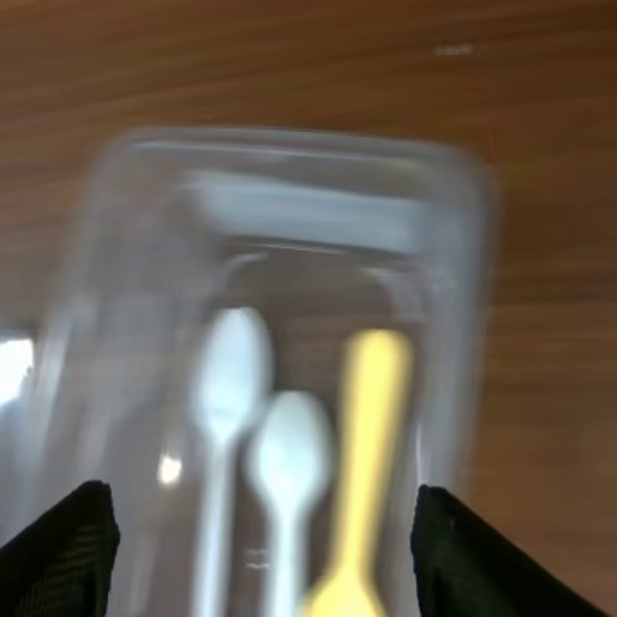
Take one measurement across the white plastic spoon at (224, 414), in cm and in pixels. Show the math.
Physical span ≈ 12.0 cm
Opposite edges: (195, 557), (246, 308)
Apparent span = √((246 − 195)² + (557 − 308)²) = 254 px
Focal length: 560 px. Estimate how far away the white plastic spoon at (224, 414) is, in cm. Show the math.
Depth = focal length × physical span ÷ apparent span = 560 × 12.0 ÷ 254 = 26.5 cm
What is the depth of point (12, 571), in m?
0.062
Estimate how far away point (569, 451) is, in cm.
23.5
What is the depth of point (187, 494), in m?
0.270
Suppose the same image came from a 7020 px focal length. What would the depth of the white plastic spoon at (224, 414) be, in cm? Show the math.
Depth = focal length × physical span ÷ apparent span = 7020 × 12.0 ÷ 254 = 331.7 cm
